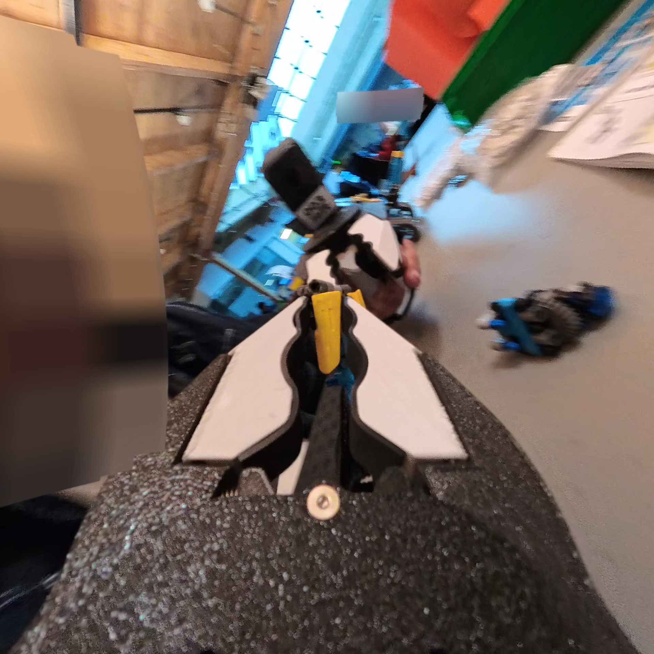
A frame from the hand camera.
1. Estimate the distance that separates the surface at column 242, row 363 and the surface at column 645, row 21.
about 492 mm
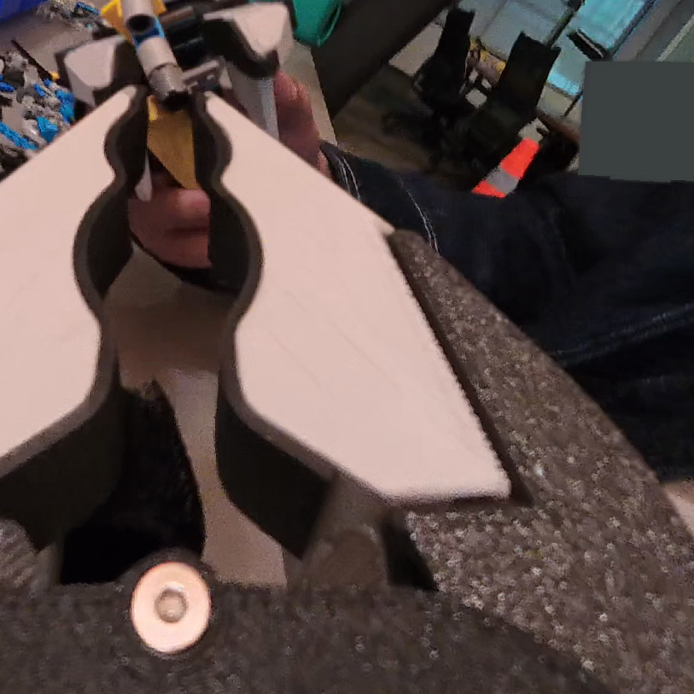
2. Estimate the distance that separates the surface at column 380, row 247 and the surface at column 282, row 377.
about 27 mm
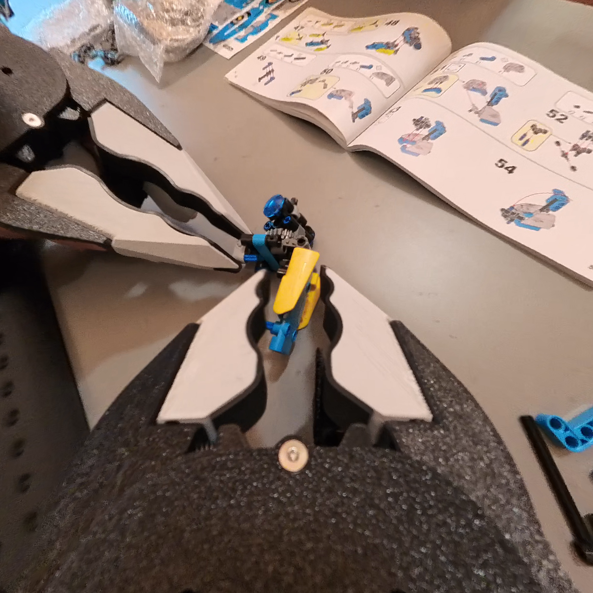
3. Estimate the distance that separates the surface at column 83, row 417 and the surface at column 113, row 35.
about 488 mm
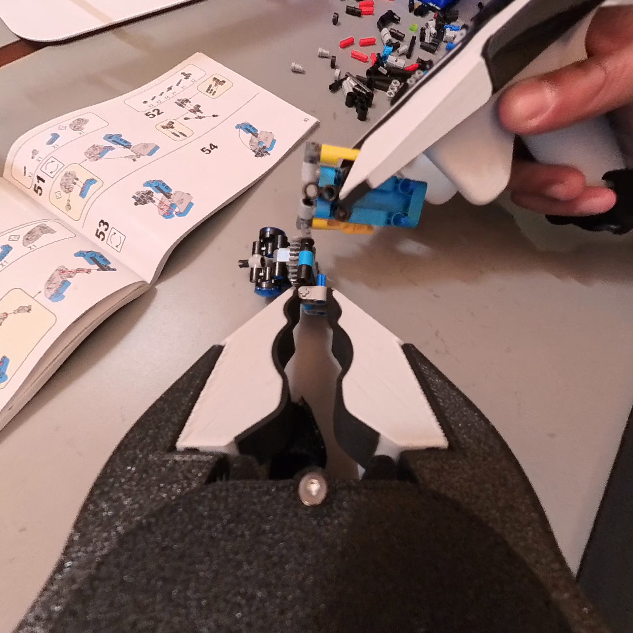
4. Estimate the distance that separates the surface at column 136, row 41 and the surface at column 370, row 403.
about 350 mm
